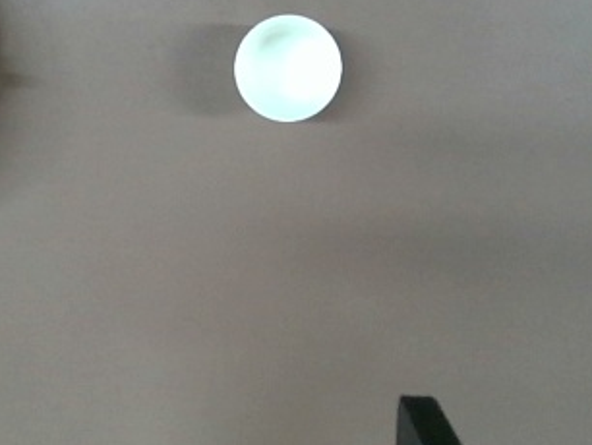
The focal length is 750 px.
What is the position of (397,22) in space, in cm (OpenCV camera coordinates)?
(8.3, -16.5, 61.6)

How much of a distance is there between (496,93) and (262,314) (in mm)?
275

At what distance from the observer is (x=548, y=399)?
2.334ft

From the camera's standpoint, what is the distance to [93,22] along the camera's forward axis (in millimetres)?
598

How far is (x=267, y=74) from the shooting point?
54.5cm

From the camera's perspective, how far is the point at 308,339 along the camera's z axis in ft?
2.239

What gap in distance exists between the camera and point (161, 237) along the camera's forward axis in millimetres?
650

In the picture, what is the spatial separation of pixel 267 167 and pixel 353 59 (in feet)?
0.379

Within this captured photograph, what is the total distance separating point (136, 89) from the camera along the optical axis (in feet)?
2.019

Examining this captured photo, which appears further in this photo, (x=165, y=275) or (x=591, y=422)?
(x=591, y=422)

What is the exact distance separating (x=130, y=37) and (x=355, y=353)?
338mm

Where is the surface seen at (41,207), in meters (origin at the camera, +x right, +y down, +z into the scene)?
(-0.221, -0.012, 0.636)

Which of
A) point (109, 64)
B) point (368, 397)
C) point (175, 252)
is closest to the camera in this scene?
point (109, 64)

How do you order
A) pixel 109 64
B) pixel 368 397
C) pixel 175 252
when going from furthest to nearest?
pixel 368 397 > pixel 175 252 > pixel 109 64

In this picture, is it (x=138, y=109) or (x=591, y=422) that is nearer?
(x=138, y=109)

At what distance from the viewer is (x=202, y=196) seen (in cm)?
64.3

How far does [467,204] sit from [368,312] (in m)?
0.127

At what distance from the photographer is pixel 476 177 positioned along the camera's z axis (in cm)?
65.4

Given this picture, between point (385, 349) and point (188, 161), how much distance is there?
242 mm

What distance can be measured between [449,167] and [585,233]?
0.132 m

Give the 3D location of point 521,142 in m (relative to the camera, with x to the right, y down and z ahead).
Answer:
(0.188, -0.069, 0.648)

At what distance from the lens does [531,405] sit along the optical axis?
0.712 m

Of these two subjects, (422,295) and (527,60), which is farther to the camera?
(422,295)
